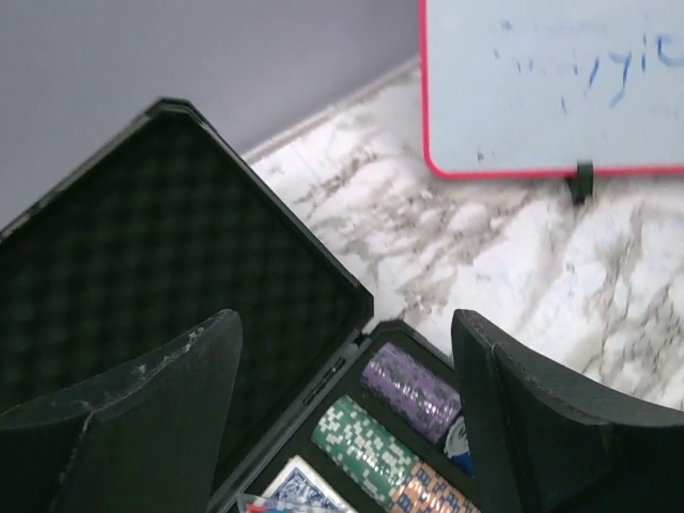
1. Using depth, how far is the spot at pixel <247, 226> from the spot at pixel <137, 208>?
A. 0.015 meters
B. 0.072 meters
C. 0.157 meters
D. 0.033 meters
B
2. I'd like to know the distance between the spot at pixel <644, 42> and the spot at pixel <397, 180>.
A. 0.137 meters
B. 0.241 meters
B
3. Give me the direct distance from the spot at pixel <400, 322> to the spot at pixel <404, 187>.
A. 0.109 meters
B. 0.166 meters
B
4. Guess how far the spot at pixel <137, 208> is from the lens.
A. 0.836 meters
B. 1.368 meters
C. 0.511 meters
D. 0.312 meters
D
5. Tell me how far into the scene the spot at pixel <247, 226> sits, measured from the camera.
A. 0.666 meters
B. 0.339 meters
B
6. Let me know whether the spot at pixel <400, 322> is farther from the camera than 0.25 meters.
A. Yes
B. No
A
